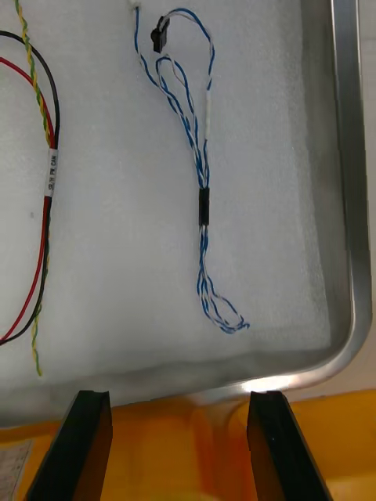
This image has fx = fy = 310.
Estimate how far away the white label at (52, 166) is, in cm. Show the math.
Real size ≈ 2.4 cm
Endpoints: (49, 195), (54, 149)
Size in pixels = √((54 − 49)² + (195 − 149)²) = 46 px
Depth = focal length × real size ÷ size in pixels = 310 × 2.4 ÷ 46 = 16.2 cm
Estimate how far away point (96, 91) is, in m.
0.15
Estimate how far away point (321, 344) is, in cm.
17.7
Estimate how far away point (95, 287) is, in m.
0.18
